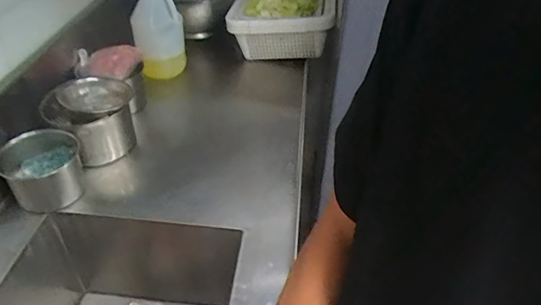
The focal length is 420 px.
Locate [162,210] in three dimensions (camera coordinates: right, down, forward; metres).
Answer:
(-0.224, 0.120, 0.873)

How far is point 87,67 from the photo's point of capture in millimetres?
1027

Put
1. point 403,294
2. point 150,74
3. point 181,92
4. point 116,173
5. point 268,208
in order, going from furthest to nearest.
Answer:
point 181,92 → point 150,74 → point 116,173 → point 268,208 → point 403,294

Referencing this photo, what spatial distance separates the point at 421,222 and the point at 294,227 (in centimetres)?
58.4

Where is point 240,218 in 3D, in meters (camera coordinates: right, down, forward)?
(-0.063, 0.139, 0.886)

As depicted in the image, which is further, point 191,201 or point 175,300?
point 175,300

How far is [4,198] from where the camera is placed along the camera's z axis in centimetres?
88.0

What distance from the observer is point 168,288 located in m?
1.029

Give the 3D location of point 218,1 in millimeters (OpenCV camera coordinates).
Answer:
(-164, -479, 1340)

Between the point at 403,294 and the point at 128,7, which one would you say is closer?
the point at 403,294

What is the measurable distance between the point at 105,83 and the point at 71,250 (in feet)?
1.321

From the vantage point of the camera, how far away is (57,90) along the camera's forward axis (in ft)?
3.080

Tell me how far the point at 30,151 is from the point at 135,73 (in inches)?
12.40

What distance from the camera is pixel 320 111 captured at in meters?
1.175

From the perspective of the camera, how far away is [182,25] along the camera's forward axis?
1267 mm

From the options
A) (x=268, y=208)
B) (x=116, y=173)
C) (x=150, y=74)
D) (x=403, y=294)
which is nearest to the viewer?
(x=403, y=294)

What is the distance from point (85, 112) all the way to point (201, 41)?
580 mm

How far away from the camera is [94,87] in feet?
3.341

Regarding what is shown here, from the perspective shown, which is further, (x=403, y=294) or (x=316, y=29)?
(x=316, y=29)

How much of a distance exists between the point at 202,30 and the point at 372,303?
4.026 feet

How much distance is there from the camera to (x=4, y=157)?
0.870 meters

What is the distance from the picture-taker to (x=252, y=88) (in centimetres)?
133.6

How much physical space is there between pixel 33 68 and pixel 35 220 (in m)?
0.315
